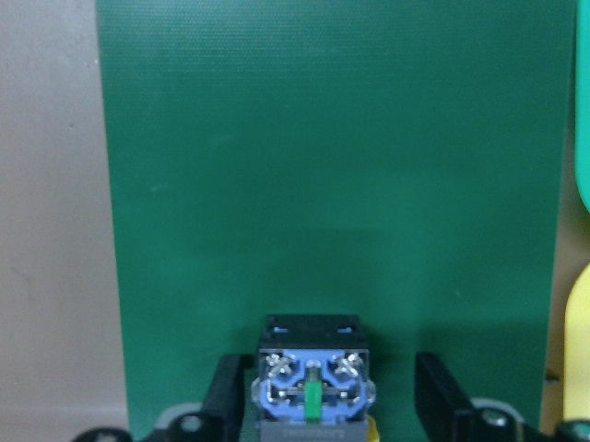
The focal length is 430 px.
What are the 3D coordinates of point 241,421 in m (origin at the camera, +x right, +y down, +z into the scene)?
(-0.018, 0.063, 0.132)

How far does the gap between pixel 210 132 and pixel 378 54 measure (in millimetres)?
58

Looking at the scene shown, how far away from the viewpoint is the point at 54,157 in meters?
0.211

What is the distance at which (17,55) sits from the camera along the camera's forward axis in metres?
0.204

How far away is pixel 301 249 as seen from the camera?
14.3cm

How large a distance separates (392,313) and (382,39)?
9.0cm

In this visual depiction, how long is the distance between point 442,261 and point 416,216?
0.058 feet

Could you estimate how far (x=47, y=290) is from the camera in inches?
8.75

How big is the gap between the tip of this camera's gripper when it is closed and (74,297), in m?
0.145

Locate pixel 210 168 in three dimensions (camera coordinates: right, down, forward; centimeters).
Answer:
(-2.9, -1.6, 13.9)

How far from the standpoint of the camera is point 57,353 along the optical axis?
228mm

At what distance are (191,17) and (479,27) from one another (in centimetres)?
8.9

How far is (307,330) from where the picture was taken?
136mm

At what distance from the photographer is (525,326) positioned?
146 mm

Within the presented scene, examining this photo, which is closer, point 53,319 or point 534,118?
point 534,118

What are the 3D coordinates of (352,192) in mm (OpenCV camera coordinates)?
(17, -8, 140)

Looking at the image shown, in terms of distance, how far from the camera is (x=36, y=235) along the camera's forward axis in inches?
8.57

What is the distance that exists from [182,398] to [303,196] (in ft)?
0.278

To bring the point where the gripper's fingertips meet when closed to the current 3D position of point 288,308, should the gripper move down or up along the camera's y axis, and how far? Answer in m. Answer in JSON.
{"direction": "up", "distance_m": 0.029}

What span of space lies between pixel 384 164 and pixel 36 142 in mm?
175

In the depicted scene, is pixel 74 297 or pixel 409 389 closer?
pixel 409 389

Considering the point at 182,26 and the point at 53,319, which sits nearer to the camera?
the point at 182,26

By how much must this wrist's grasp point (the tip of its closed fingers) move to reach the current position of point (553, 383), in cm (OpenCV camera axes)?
(11.9, 2.5, 5.8)

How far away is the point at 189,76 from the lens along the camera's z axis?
134 mm

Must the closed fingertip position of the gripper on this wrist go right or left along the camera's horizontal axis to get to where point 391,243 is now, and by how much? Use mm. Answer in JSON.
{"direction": "right", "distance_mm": 19}
